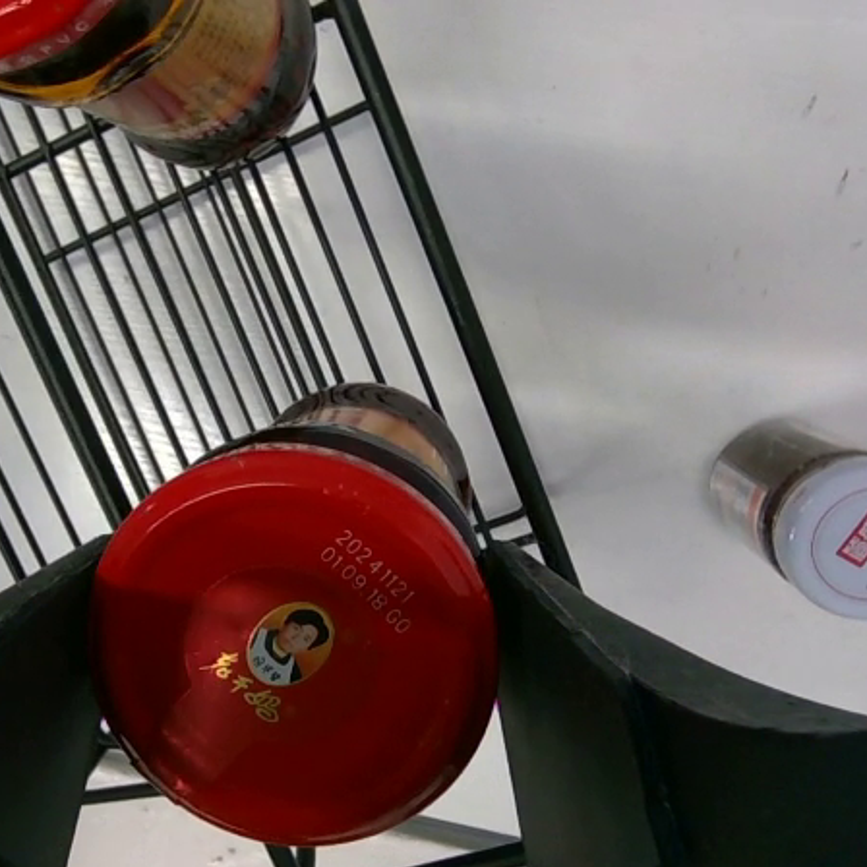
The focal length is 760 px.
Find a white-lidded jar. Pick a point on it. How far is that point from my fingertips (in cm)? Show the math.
Where the fingertips would meet: pixel (304, 555), depth ≈ 14.9 cm
White-lidded jar: pixel (838, 513), depth ≈ 28.0 cm
Ahead = object depth - fingertip depth = 28.0 - 14.9 = 13.1 cm
Right of the fingertips ≈ 19.4 cm
Down from the fingertips ≈ 0.1 cm
Total distance = sqrt(ahead^2 + right^2 + down^2) = sqrt(13.1^2 + 19.4^2 + 0.1^2) = 23.4 cm
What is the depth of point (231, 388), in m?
0.40
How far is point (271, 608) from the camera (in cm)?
11.3
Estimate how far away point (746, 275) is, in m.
0.35
